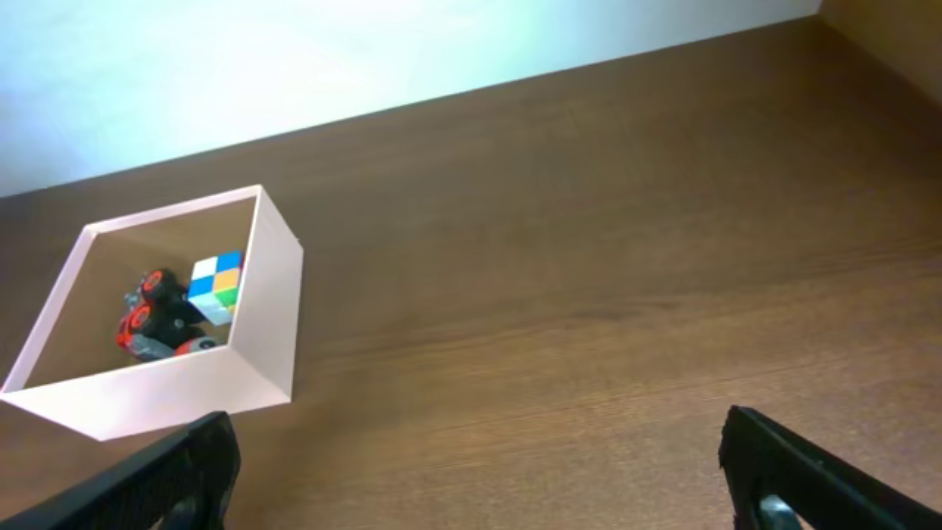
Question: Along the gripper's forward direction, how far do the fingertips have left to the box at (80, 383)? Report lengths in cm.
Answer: 21.4 cm

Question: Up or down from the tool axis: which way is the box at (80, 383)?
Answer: down

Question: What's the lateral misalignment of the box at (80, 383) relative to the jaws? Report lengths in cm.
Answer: 29.4 cm left

